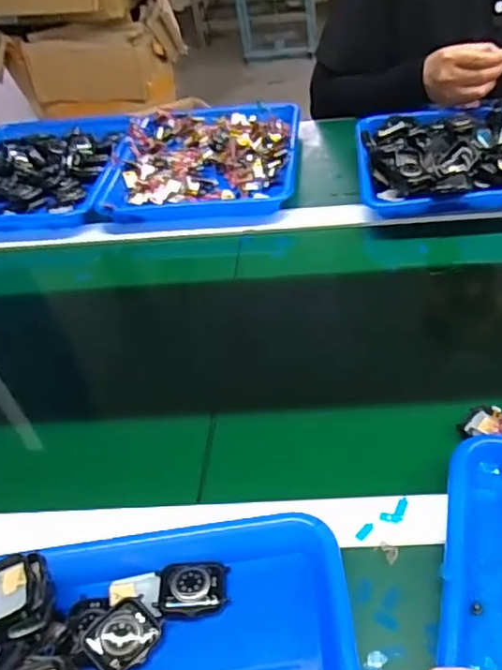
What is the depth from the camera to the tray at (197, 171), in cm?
83.2
